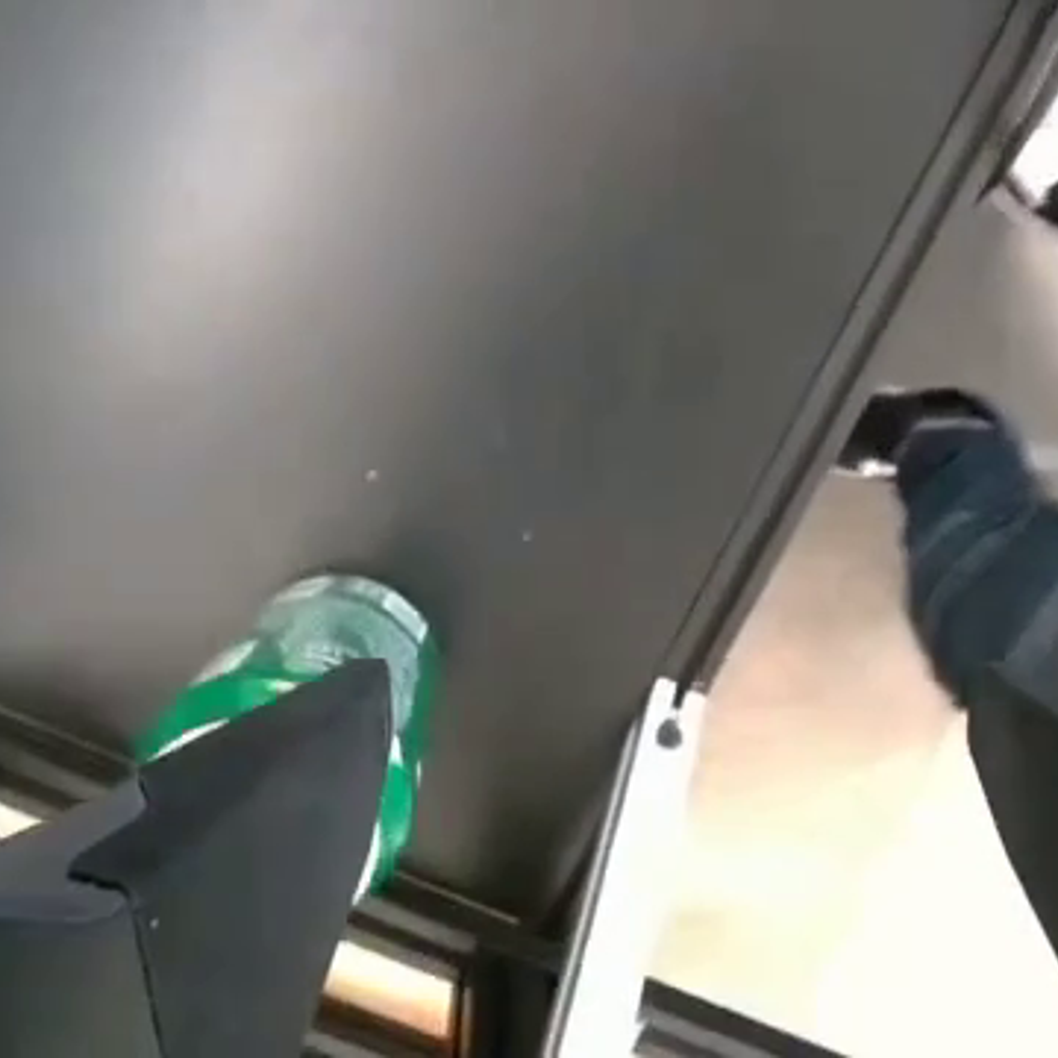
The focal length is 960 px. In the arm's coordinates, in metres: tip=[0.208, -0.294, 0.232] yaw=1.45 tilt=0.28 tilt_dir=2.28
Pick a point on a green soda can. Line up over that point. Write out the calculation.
Green soda can: at (336, 618)
Where the gripper would land: (496, 498)
Gap right in the image ≈ -0.053 m
Gap up in the image ≈ -0.035 m
Image right, in the arm's axes = (cos(yaw), sin(yaw)) = (cos(1.45), sin(1.45)) = (0.121, 0.993)
Image up, in the arm's axes = (-sin(yaw), cos(yaw)) = (-0.993, 0.121)
Move = gap right · image right + gap up · image up = -0.053 · (0.121, 0.993) + (-0.035) · (-0.993, 0.121) = (0.028, -0.057) m
New position = tip + move = (0.208, -0.294) + (0.028, -0.057) = (0.236, -0.351) m
Length of the move = √(0.028² + (-0.057)²) = 0.064 m
Lined up to begin with (within 0.02 m)? 0.064 ≥ 0.02, so no
